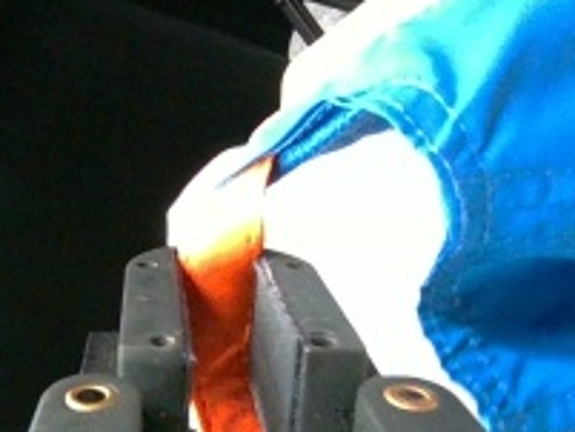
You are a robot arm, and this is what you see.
In terms of depth, which comes first from the camera: the spot at pixel (124, 153) or the spot at pixel (30, 321)?
Answer:
The spot at pixel (30, 321).
The spot at pixel (87, 267): less than 300cm from camera? Return a boolean.
Answer:
True
Which is the more distant of the spot at pixel (247, 12) and the spot at pixel (101, 193)?
Answer:
The spot at pixel (247, 12).
Give me the range from the camera to the spot at pixel (98, 44). No need to be exact.
Answer:
143cm.
Quick one: depth of the spot at pixel (1, 336)? No need to be exact.
Answer:
117cm.
